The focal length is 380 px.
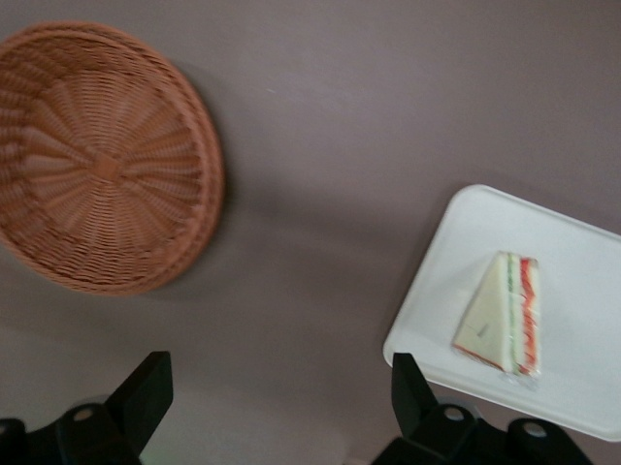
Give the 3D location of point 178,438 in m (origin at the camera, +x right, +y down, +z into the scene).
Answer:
(-0.204, 0.303, 0.563)

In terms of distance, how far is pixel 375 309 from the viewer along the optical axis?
0.493 m

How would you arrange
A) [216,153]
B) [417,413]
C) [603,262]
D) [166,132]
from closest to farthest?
[417,413], [216,153], [166,132], [603,262]

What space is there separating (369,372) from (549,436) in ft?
1.473

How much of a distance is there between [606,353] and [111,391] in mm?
690

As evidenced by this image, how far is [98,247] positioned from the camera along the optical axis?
0.473 m

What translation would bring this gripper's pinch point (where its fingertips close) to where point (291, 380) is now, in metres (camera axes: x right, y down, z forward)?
(-0.018, 0.148, 0.364)

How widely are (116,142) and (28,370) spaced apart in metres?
0.371

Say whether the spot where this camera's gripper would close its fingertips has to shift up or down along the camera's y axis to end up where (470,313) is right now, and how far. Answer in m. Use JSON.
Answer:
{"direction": "down", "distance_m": 0.045}

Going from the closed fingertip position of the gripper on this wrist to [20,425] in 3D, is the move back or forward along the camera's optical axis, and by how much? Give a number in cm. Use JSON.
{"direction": "back", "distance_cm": 4.6}

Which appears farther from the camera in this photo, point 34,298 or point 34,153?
point 34,298

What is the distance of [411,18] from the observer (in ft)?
1.314

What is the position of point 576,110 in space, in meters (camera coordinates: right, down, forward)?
(0.295, -0.142, 0.418)

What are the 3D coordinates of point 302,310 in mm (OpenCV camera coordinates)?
(-14, 96, 498)

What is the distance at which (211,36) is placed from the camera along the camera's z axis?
1.354 ft

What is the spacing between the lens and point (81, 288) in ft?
1.463

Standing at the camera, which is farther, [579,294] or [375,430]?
[375,430]

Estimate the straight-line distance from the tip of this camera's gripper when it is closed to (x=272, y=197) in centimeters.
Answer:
31.4

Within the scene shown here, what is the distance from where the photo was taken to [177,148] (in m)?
0.434

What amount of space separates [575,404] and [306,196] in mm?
470

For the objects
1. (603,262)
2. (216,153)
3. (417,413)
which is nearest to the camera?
(417,413)

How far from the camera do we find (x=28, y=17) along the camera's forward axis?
417 mm

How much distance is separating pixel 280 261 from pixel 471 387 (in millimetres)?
316

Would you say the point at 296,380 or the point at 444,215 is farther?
the point at 296,380

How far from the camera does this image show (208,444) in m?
0.564

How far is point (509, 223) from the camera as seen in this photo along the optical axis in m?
0.454

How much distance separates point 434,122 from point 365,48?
112 mm
